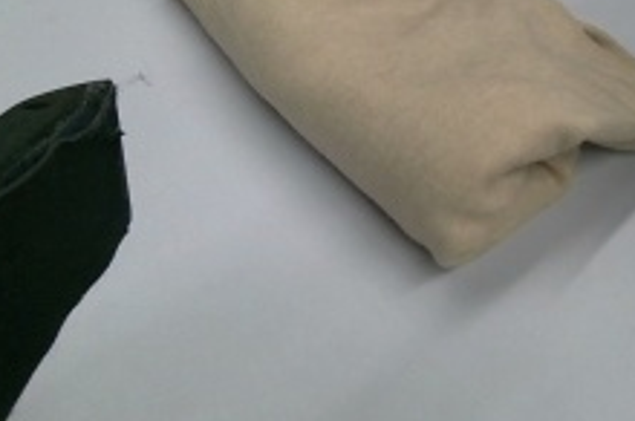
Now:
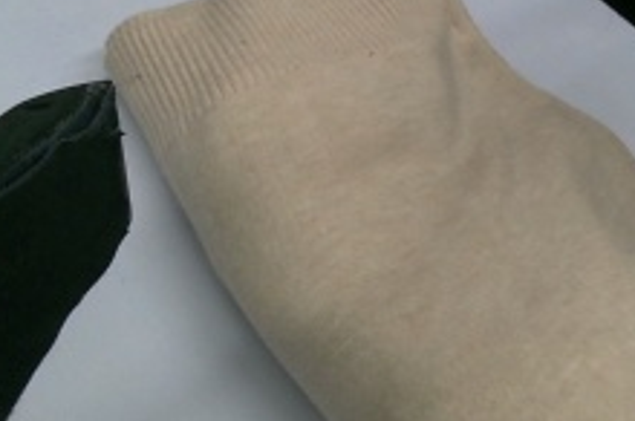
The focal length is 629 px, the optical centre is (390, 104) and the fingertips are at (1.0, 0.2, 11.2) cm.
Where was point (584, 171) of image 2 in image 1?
[525, 18]
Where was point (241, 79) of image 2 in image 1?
out of view
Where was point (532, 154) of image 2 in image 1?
[481, 5]
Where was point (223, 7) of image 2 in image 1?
out of view
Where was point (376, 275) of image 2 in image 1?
[358, 56]
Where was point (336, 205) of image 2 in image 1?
[329, 24]
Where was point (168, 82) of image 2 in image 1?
out of view
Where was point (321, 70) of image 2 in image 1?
out of view
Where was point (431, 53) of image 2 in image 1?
out of view
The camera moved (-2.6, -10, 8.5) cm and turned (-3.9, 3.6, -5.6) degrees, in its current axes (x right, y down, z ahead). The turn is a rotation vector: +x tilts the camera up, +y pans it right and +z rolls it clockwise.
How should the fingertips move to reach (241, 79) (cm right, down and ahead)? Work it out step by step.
Same point in image 1: out of view, so can't triangulate
Depth ≈ 23.5 cm
Right of the camera = (x − centre x) × depth / focal length = (241 − 390) × 23.5 / 629 = -5.6 cm
Down from the camera = (y − centre y) × depth / focal length = (79 − 104) × 23.5 / 629 = -0.9 cm
From the fingertips = (right, down, depth) − fingertips = (-5.6, -0.9, 23.5) − (1.0, 0.2, 11.2) = (-6.6, -1.1, 12.3) cm
Between the fingers? no
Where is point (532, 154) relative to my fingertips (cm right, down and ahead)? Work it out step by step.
Same point in image 1: (481, 5)
Lens distortion: small
Without the rotation = (481, 5) rotated by (3.9, -3.6, 5.6) degrees = (453, -31)
Disparity in y = -31 − 154 = -185 px
Pixels from centre = -31 − 104 = -135 px
Depth = (focal length × move down − pixels from centre × move ahead) / disparity = (629 × (-10) − (-135) × 8.5) / (-185) = (-6290 − (-1147.5)) / (-185) = -5142.5 / (-185) = 27.8 cm
Right of the camera = (x − centre x) × depth / focal length = (532 − 390) × 27.8 / 629 = 6.3 cm
Down from the camera = (y − centre y) × depth / focal length = (154 − 104) × 27.8 / 629 = 2.2 cm
From the fingertips = (right, down, depth) − fingertips = (6.3, 2.2, 27.8) − (1.0, 0.2, 11.2) = (5.3, 2.0, 16.6) cm
Between the fingers? no
